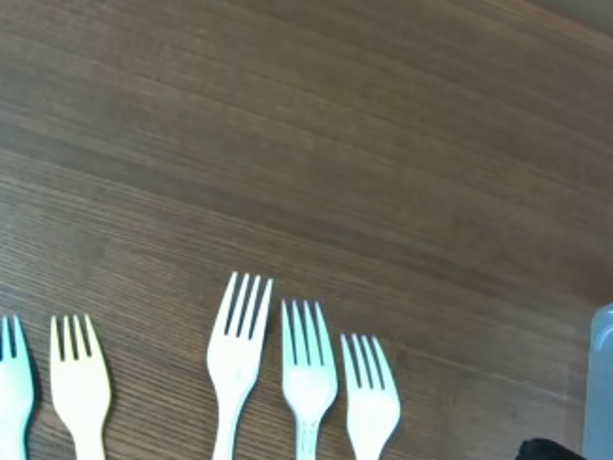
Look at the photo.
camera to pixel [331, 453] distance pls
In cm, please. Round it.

That's 30 centimetres.

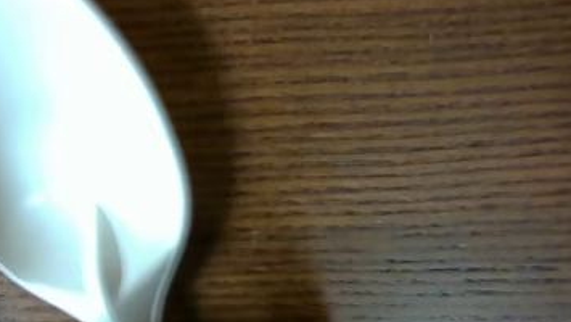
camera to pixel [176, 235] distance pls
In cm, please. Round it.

That's 8 centimetres.

